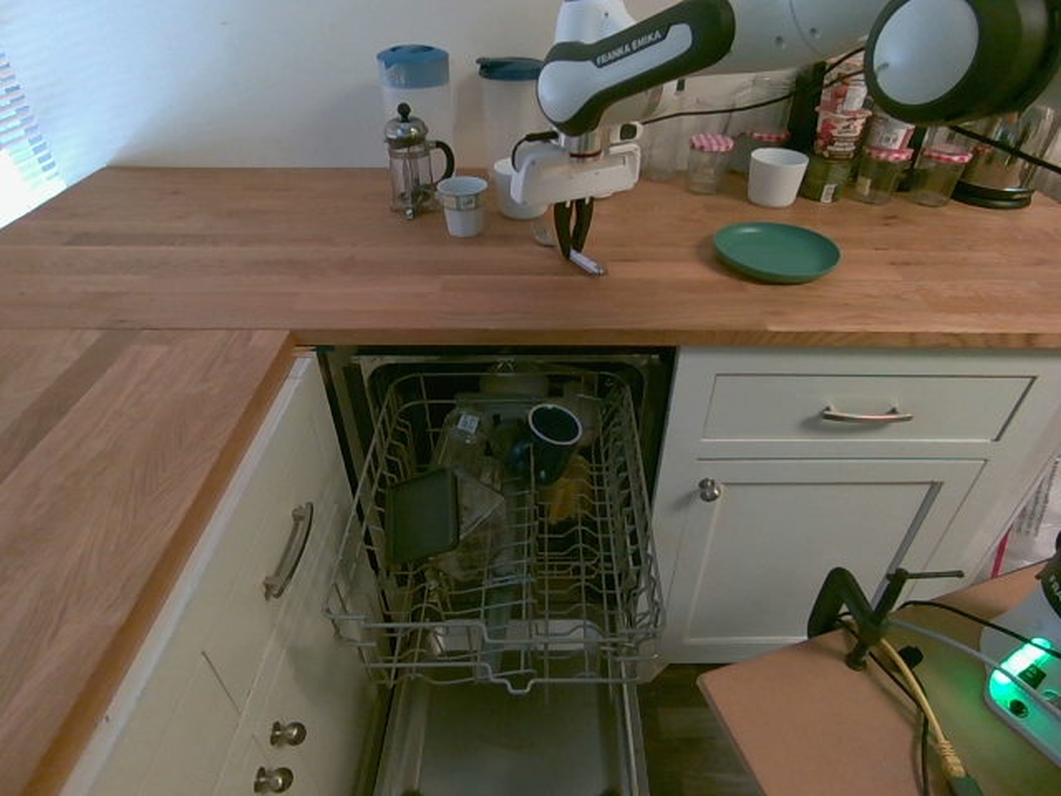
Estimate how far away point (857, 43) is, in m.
0.576
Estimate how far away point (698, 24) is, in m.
0.608
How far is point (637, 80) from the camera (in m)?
0.671
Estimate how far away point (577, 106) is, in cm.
73.0
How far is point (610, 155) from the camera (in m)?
0.931
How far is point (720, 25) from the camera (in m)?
0.599
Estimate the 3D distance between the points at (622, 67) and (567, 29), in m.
0.179
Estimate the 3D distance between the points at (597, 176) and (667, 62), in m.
0.307
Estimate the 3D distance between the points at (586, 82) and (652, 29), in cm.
9.4
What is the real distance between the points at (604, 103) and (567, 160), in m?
0.200
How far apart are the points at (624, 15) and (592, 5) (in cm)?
3.9
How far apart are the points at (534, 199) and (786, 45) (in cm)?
39.7
